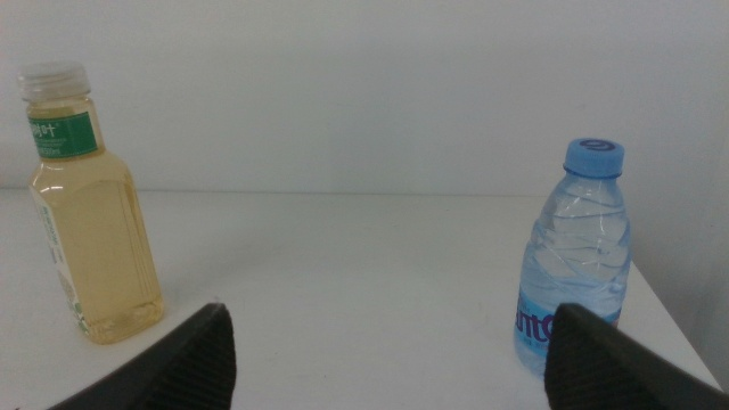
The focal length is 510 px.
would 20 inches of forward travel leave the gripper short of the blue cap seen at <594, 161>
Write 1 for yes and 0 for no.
0
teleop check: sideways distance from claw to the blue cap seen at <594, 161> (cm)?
12.1 centimeters to the right
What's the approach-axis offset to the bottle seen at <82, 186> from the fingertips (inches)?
8.8 inches
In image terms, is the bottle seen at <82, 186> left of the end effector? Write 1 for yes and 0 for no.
1
